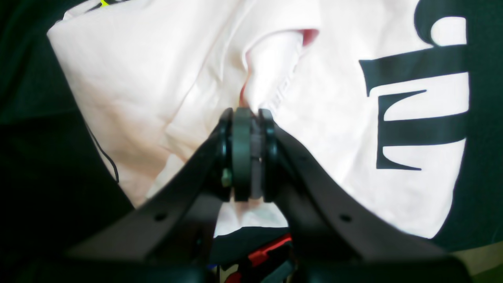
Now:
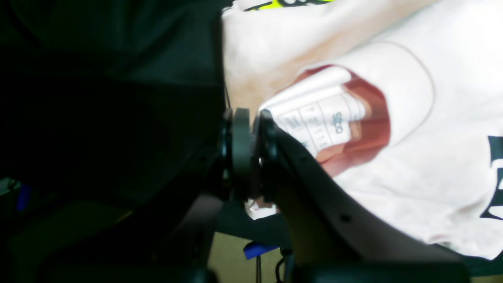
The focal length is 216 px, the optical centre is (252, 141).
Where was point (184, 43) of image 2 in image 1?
[37, 71]
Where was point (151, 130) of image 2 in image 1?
[39, 172]
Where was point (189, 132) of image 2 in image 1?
[76, 165]
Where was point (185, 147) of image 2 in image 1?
[79, 182]
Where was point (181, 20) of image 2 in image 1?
[25, 47]
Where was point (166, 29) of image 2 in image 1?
[14, 61]
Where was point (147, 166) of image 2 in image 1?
[49, 211]
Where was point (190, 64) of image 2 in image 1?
[51, 92]
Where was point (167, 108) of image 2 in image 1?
[46, 145]
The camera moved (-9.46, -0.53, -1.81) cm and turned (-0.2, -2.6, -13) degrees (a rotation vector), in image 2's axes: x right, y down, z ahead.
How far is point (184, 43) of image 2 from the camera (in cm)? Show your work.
In image 1: (37, 71)
Lens distortion: small
Without the rotation = (37, 71) rotated by (0.2, 2.6, 13) degrees = (75, 29)
Parallax in x = 75 - 184 = -109 px
Pixels from centre = 75 - 252 = -177 px
Depth = (focal length * move right - pixels from centre * move ahead) / parallax = (216 * (-9.46) - (-177) * (-1.81)) / (-109) = (-2043.36 - 320.37) / (-109) = -2363.73 / (-109) = 21.7 cm
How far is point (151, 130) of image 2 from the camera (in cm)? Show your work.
In image 1: (39, 172)
Lens distortion: small
Without the rotation = (39, 172) rotated by (0.2, 2.6, 13) degrees = (56, 124)
Parallax in x = 56 - 151 = -95 px
Pixels from centre = 56 - 252 = -196 px
Depth = (focal length * move right - pixels from centre * move ahead) / parallax = (216 * (-9.46) - (-196) * (-1.81)) / (-95) = (-2043.36 - 354.76) / (-95) = -2398.12 / (-95) = 25.2 cm
